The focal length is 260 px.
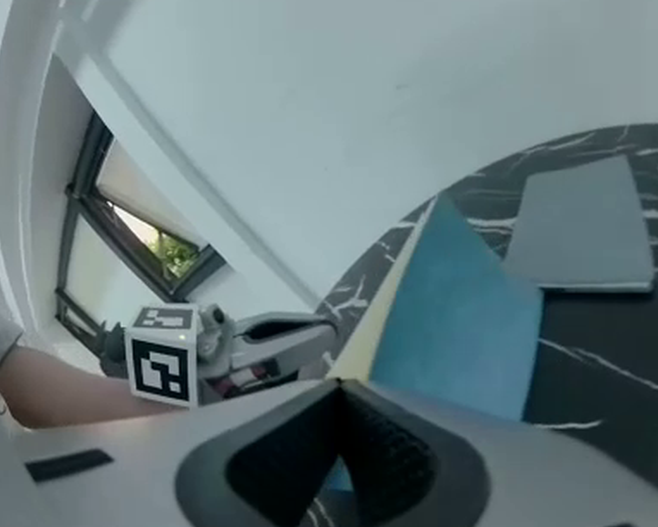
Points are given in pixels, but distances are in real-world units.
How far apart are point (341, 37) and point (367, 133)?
0.206 meters

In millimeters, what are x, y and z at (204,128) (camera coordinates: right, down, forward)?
(-317, -335, 572)

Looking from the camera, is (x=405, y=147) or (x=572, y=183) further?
(x=405, y=147)

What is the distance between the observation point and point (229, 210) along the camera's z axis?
69.3 centimetres

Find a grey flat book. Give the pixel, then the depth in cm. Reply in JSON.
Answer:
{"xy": [583, 231], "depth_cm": 20.8}

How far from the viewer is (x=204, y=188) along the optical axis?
2.136ft

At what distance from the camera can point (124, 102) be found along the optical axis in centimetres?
52.0

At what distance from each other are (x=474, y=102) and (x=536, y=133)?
15.7cm

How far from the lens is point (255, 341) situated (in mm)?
244

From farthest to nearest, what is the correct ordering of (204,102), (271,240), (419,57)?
(271,240)
(204,102)
(419,57)

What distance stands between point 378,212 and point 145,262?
140.4 cm

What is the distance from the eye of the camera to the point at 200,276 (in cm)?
127.6

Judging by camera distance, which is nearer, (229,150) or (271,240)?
(229,150)

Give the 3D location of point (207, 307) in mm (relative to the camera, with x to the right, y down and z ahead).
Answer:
(-126, 46, 256)

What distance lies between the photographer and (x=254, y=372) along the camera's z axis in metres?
0.222

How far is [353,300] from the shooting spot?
1.520ft

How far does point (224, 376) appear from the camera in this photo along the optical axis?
0.689 feet

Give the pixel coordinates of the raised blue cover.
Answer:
(462,310)

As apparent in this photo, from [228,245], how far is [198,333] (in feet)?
1.722
